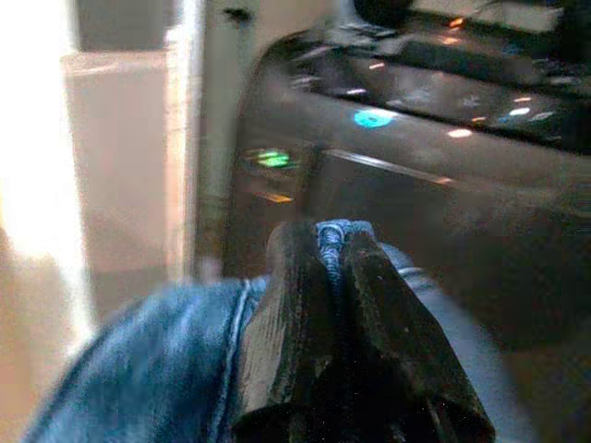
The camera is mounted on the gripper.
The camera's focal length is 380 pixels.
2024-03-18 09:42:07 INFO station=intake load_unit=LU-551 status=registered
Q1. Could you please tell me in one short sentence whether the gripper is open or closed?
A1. The gripper looks closed, with its fingers pinching a fold of fabric.

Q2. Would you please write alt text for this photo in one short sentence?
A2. Dark gripper fingers pinch blue denim fabric in front of a blurry, dark, shiny object.

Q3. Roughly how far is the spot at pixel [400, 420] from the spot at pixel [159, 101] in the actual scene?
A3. 13.9 inches

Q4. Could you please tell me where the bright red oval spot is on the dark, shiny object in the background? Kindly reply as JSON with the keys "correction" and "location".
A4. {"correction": "The bright oval spot is cyan-blue, not red.", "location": "on the upper part of the dark, shiny object"}

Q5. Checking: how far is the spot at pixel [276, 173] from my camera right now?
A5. 14.5 inches

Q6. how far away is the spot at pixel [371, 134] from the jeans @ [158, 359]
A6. 11.9 inches

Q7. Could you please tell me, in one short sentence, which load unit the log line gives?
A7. The load unit in the log line is LU-551.

